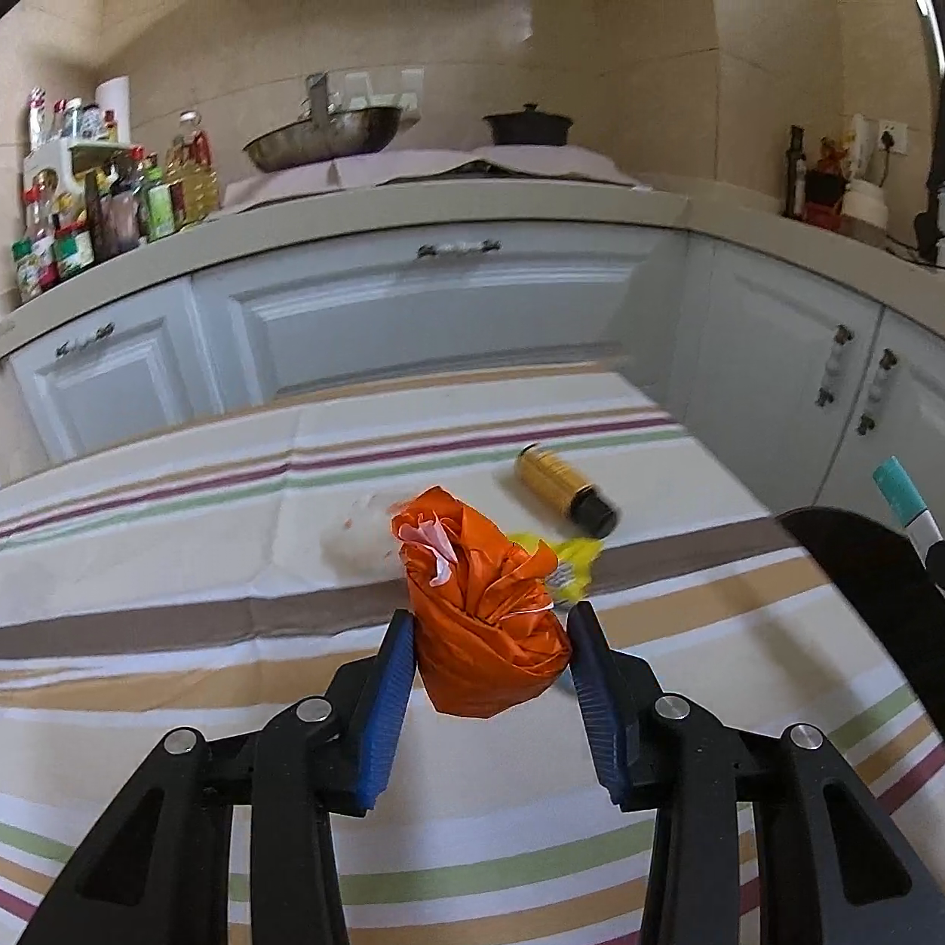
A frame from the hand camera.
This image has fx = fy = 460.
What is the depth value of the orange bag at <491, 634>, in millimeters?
It's about 105 millimeters away.
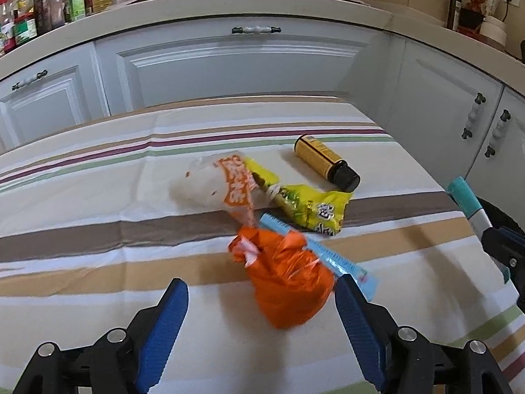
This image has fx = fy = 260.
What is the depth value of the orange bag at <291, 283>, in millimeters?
It's about 123 millimeters away.
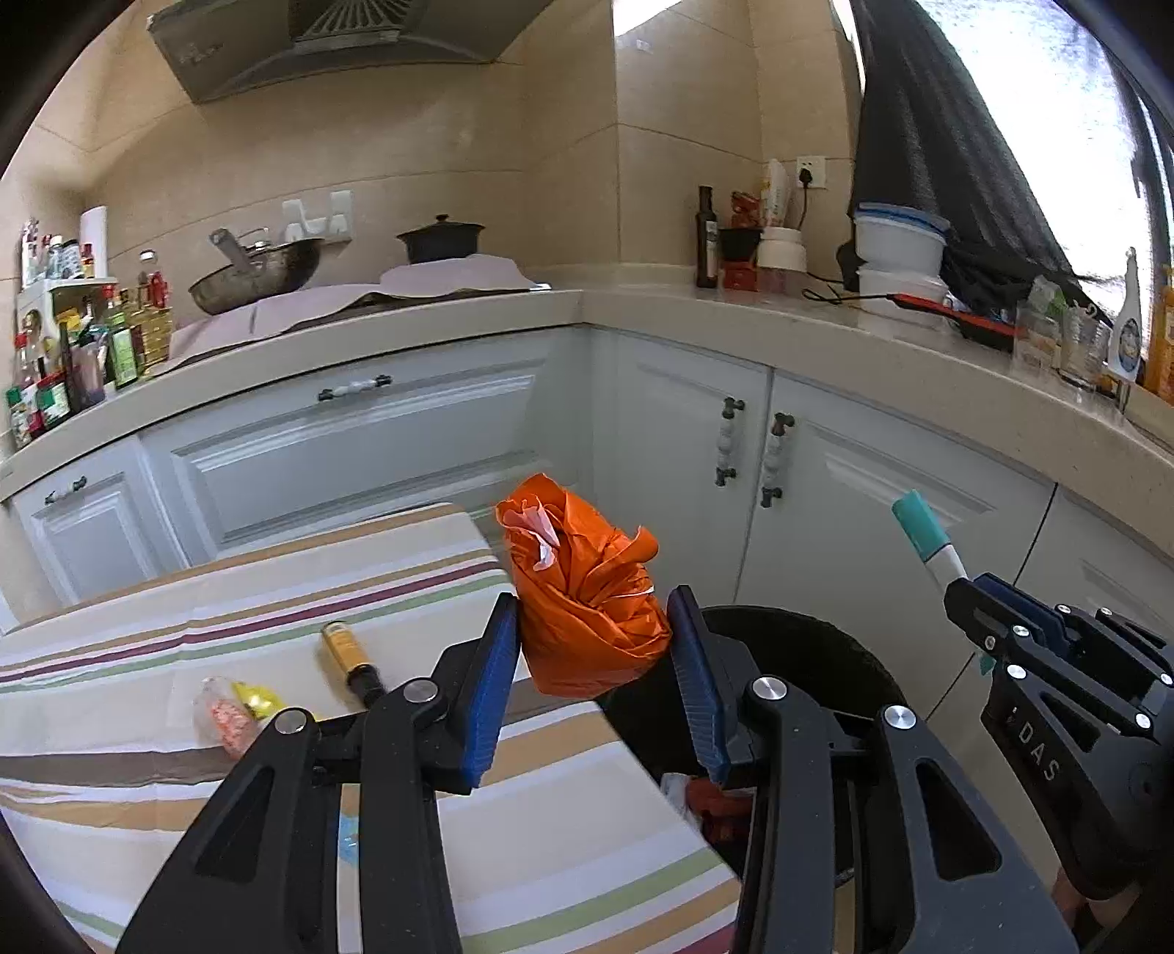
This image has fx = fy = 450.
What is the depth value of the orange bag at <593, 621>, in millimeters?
It's about 105 millimeters away.
